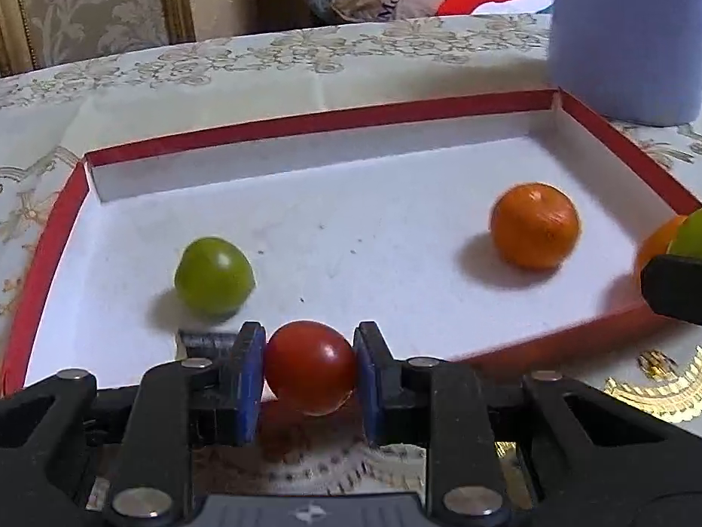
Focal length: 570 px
If both were identical tools, which would look smaller to this wrist camera, the small green fruit at [213, 277] or the red tomato at [311, 367]?
A: the red tomato
B: the small green fruit
=> B
Suppose the lens is sharp at the distance of the small green fruit at [213, 277]. Is the red tomato at [311, 367] blurry from being in front of the focus or behind the focus?
A: in front of the focus
B: behind the focus
=> A
